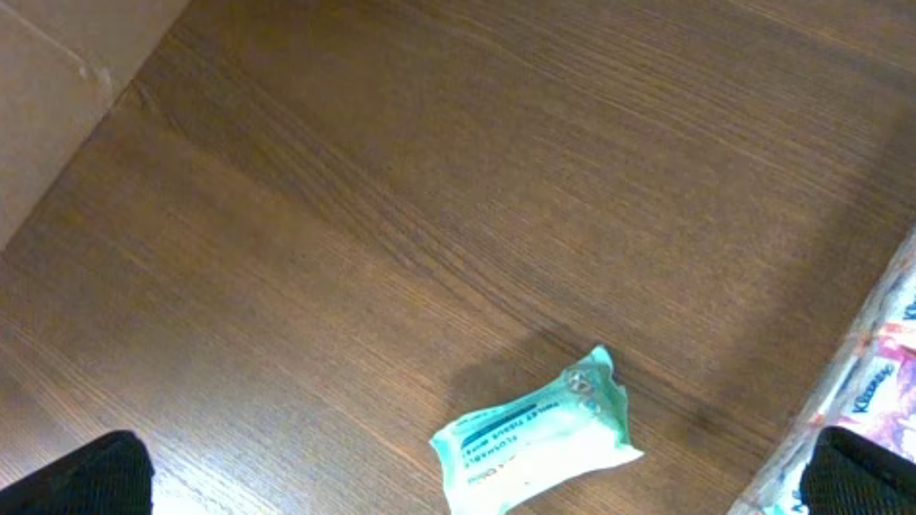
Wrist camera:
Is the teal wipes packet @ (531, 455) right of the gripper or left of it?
That's right.
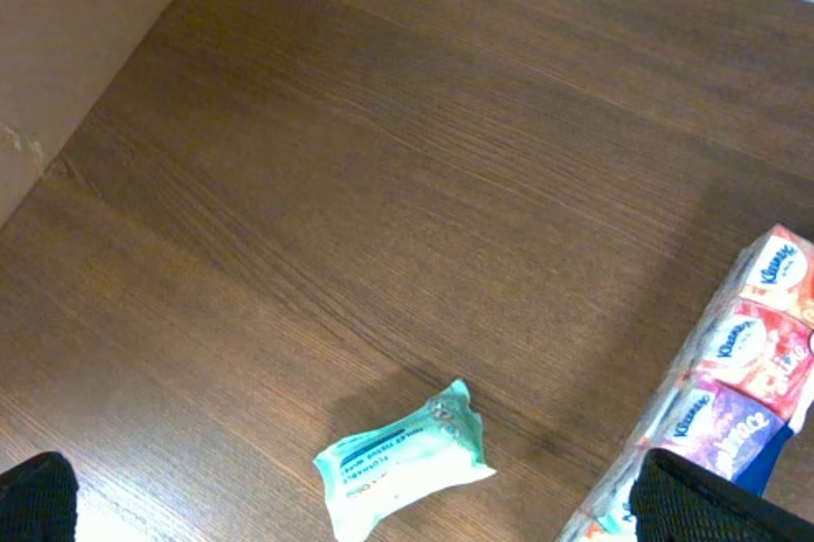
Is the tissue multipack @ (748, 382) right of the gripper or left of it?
That's right.
